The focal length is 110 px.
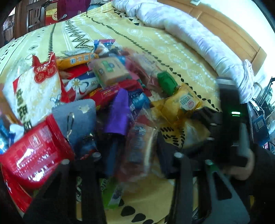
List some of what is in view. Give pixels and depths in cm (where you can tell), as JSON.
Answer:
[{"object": "yellow patterned bedspread", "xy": [172, 52], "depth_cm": 39.5}, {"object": "rolled white quilt", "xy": [197, 39], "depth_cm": 35.1}, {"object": "white rice-snack bag", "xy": [33, 93]}, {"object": "clear-wrapped brown cake packet", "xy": [139, 138]}, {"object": "big red bag", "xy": [34, 155]}]

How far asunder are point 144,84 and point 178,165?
0.470ft

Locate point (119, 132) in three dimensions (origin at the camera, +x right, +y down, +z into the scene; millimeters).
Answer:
(-15, 21, 93)

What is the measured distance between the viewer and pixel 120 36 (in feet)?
1.301

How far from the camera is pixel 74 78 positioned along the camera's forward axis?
12.1 cm

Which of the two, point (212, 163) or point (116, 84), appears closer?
point (212, 163)

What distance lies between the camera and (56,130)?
0.268 feet

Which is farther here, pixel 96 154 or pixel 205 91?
pixel 205 91

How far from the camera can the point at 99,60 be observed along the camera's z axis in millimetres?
128

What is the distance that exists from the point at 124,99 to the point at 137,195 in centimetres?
12.1

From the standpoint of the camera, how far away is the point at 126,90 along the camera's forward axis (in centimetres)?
13.0

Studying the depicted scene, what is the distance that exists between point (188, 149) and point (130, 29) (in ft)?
2.010

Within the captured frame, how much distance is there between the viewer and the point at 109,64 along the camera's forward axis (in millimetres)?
133

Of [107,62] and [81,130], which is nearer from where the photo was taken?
[81,130]

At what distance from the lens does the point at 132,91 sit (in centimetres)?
13.9

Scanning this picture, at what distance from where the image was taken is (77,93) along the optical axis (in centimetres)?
11.8

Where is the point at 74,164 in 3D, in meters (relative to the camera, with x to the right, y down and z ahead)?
(-0.050, 0.045, 0.067)

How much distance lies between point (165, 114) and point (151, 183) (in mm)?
106
